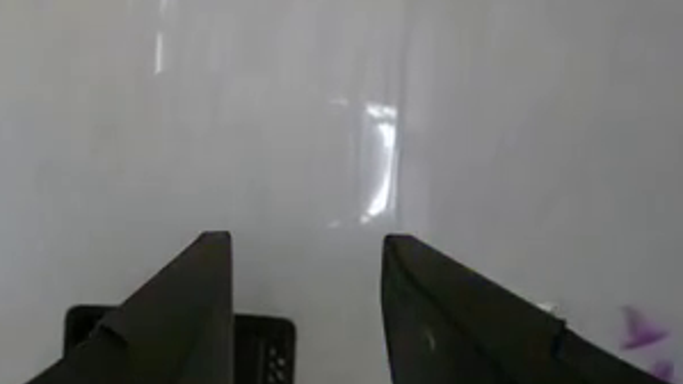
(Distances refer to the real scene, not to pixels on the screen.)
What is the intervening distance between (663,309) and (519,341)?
39.3cm

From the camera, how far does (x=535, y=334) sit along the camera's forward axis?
0.257 ft

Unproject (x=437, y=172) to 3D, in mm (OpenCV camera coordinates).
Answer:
(52, -12, 426)

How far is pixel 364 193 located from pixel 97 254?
6.07 inches

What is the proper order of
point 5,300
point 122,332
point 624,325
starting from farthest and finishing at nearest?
point 624,325, point 5,300, point 122,332

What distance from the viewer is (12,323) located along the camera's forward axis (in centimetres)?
39.9

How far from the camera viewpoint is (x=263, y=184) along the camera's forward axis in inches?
16.41

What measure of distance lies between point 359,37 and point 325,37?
0.020 meters

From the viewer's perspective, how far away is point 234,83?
418mm

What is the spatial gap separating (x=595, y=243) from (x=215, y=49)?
23.8 cm

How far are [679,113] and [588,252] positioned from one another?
0.313 ft

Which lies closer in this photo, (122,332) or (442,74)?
(122,332)

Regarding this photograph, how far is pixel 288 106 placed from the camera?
0.420m

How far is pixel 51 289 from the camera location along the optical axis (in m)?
0.402

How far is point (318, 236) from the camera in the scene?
1.372 ft

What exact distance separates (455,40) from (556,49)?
5.7 centimetres

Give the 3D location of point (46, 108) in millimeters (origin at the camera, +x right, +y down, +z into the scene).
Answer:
(-170, -48, 407)

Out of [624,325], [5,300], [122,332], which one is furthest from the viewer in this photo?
[624,325]

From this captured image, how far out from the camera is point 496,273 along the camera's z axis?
0.427m

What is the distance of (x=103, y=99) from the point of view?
1.346 feet

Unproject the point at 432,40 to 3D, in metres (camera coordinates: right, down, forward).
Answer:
(0.051, -0.088, 0.430)

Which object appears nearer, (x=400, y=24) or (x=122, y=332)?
(x=122, y=332)
